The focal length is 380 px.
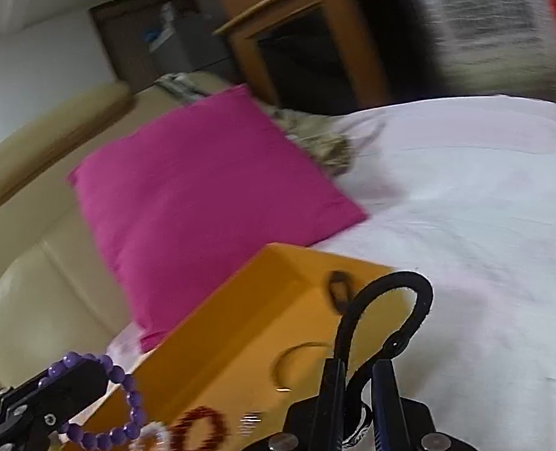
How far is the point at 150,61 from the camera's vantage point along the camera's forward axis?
4312mm

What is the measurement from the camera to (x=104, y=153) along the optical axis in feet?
2.016

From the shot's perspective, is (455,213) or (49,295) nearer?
(455,213)

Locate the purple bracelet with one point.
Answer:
[114,409]

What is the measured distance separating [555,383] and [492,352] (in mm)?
62

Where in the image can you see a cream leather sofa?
(16, 268)

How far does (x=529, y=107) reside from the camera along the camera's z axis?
20.58 inches

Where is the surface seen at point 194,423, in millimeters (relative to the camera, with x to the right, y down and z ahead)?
(-93, 196, 341)

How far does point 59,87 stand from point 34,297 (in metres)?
4.022

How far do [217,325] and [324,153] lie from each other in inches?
14.07

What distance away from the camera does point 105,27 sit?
385.0 cm

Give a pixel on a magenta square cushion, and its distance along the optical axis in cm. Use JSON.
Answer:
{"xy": [205, 188], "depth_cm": 55.1}

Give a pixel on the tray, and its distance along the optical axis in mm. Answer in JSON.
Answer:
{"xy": [237, 317], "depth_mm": 441}

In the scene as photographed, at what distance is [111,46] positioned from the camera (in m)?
3.940

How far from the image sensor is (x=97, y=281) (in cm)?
59.1

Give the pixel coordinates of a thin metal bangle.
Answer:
(296, 360)

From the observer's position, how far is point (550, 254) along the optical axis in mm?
304

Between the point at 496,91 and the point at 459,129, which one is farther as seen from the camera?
the point at 496,91

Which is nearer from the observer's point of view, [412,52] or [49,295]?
[49,295]

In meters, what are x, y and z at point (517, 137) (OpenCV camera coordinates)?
(0.356, -0.147, 0.482)

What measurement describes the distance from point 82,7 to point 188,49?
1.553m

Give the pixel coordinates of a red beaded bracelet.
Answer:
(200, 432)

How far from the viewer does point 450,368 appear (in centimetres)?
26.0
